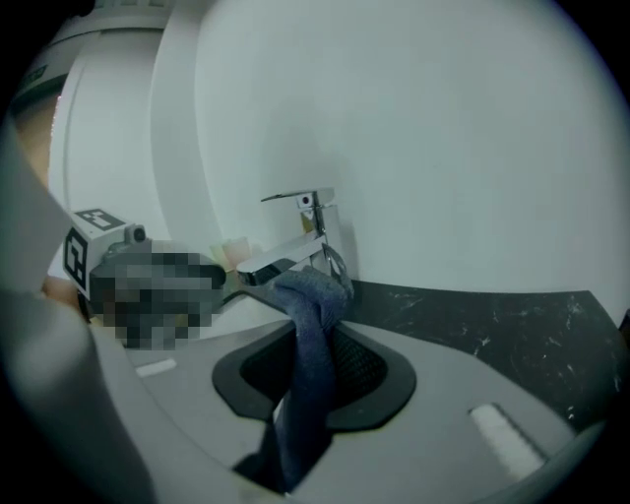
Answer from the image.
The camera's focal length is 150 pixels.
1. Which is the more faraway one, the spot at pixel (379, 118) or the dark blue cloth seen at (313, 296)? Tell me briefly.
The spot at pixel (379, 118) is farther.
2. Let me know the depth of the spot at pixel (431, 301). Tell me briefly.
That's 187 mm.
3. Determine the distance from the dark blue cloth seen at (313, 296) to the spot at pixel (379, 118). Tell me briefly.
I'd say 243 mm.
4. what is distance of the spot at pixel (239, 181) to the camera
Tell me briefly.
About 375 mm.
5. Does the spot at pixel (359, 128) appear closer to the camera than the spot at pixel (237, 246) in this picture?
yes
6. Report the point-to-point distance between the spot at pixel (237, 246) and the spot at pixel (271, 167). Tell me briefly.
I get 228 mm.
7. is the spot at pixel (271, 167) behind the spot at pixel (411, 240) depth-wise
yes
